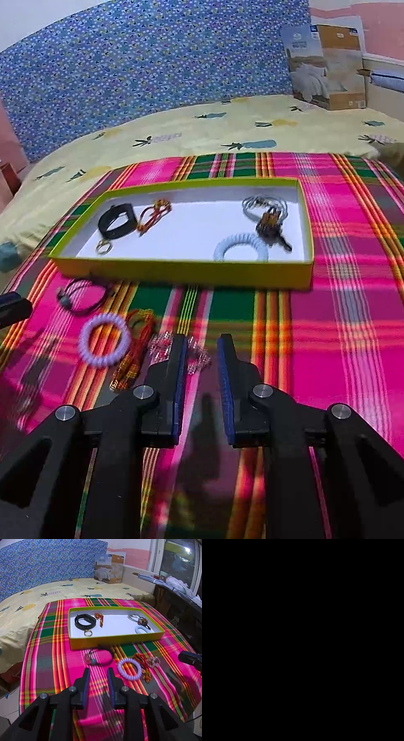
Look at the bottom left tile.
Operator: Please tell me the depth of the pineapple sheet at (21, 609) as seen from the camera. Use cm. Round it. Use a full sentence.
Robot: Judging by eye, the pineapple sheet at (21, 609) is 48 cm from the camera.
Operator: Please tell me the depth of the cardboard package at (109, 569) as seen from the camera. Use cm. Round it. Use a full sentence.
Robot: Judging by eye, the cardboard package at (109, 569) is 114 cm from the camera.
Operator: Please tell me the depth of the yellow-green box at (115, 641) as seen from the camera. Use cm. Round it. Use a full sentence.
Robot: Judging by eye, the yellow-green box at (115, 641) is 21 cm from the camera.
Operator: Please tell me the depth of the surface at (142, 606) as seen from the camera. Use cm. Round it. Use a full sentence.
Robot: Judging by eye, the surface at (142, 606) is 47 cm from the camera.
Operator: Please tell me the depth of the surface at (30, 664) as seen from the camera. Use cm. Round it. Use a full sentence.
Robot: Judging by eye, the surface at (30, 664) is 15 cm from the camera.
